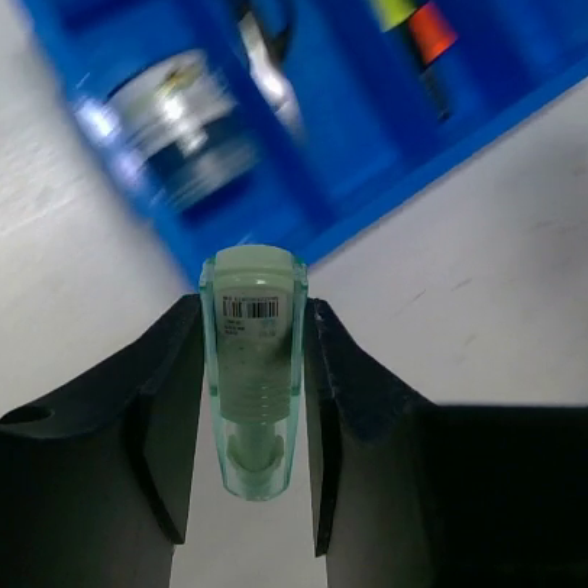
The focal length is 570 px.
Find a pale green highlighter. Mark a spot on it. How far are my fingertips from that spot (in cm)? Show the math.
Where the fingertips would meet: at (255, 310), depth ≈ 14.9 cm
Pale green highlighter: at (252, 284), depth ≈ 13.4 cm
Forward = object depth − fingertip depth = 13.4 − 14.9 = -1.5 cm
Right of the fingertips ≈ 0.0 cm
Down from the fingertips ≈ -0.8 cm
Distance = √(forward² + right² + down²) = √((-1.5)² + 0.0² + (-0.8)²) = 1.7 cm
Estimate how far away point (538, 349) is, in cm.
42.5
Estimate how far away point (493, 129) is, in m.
0.32
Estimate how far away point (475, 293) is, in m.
0.41
